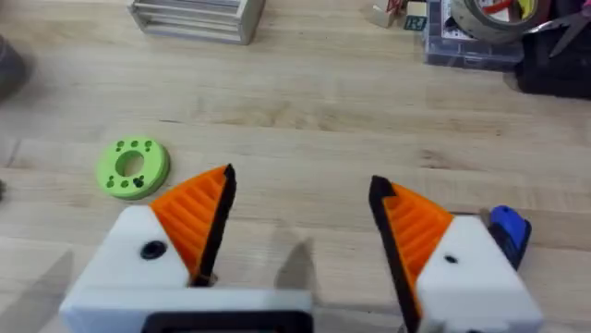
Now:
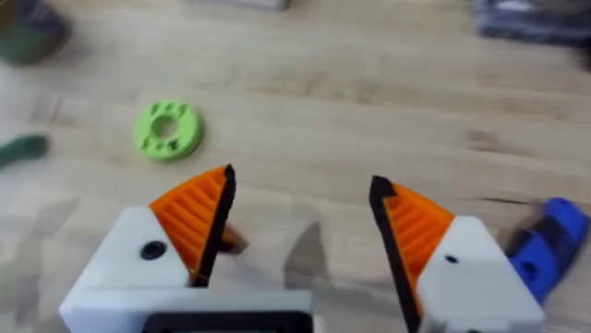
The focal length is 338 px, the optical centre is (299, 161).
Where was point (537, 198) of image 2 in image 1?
[484, 208]
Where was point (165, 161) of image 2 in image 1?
[130, 198]
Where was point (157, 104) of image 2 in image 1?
[122, 142]
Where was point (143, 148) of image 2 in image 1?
[107, 186]
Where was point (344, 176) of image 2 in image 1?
[312, 200]
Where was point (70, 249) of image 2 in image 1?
[31, 297]
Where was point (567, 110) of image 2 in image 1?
[505, 127]
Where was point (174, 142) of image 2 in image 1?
[140, 179]
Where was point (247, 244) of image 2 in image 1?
[220, 275]
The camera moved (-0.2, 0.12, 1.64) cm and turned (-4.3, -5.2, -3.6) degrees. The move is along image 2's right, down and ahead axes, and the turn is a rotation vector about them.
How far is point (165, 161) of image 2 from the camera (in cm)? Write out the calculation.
In image 1: (130, 198)
Lens distortion: small
Corrected for the turn = (130, 198) rotated by (4.3, 5.2, 3.6) degrees = (166, 162)
Shift in x = 166 - 165 = 1 px, too small to triangulate
Depth by eye ~ 44.2 cm
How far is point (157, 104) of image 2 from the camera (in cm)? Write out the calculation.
In image 1: (122, 142)
Lens distortion: small
Corrected for the turn = (122, 142) rotated by (4.3, 5.2, 3.6) degrees = (160, 108)
Shift in y = 108 - 104 = 4 px, too small to triangulate
Depth by eye ~ 45.3 cm
